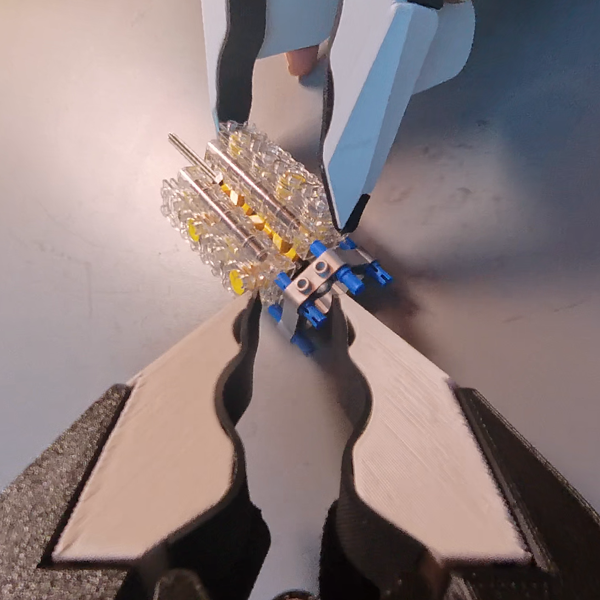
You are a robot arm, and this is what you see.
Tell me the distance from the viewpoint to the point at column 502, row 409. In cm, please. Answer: Approx. 13.5cm
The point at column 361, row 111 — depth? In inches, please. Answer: Approx. 5.2in
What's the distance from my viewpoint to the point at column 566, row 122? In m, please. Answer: Approx. 0.161m
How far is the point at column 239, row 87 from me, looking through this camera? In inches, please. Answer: Approx. 7.2in
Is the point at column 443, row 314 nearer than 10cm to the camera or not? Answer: No
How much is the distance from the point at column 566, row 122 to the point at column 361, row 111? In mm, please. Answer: Approx. 81mm
